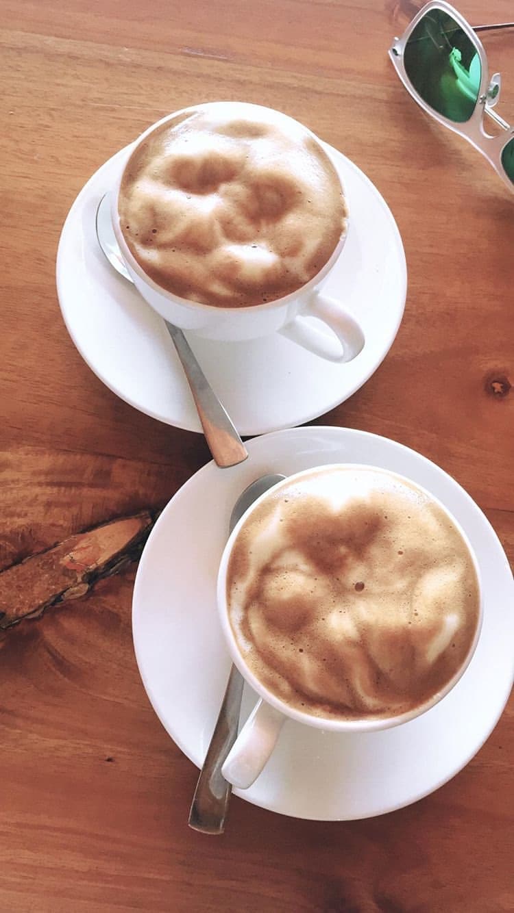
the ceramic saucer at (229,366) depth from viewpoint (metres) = 0.49
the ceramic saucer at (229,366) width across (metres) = 0.13
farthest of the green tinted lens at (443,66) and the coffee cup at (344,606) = green tinted lens
